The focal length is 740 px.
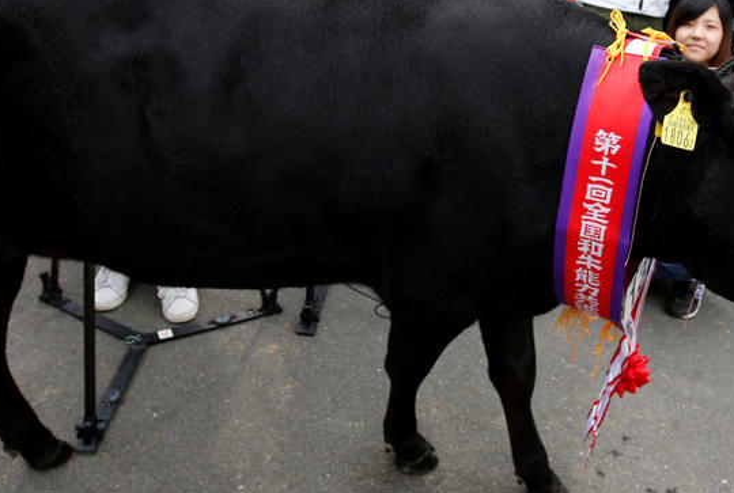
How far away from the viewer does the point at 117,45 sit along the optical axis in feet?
6.13

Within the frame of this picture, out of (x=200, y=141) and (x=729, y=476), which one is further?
(x=729, y=476)

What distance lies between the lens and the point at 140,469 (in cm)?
286

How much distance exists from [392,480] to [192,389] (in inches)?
36.9

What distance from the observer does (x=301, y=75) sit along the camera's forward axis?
1882 mm

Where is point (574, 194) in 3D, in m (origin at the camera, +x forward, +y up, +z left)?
(1.85, 0.13, -0.54)

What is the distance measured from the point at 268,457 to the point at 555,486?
3.42 feet

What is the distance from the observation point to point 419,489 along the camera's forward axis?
276cm

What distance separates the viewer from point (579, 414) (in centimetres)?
311

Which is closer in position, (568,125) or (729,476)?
(568,125)

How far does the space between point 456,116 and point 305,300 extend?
201 centimetres

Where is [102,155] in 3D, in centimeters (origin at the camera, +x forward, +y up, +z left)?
(197, 24, 65)

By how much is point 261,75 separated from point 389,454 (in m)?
1.61

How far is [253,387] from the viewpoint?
323cm

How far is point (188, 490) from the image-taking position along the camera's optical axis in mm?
2776

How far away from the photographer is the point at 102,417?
302 centimetres

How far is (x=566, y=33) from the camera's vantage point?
1.90 m

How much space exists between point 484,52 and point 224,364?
201 cm

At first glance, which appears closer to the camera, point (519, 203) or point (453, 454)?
point (519, 203)

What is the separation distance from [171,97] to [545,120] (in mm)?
949

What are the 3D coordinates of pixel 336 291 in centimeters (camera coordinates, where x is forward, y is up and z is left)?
(398, -21, 14)
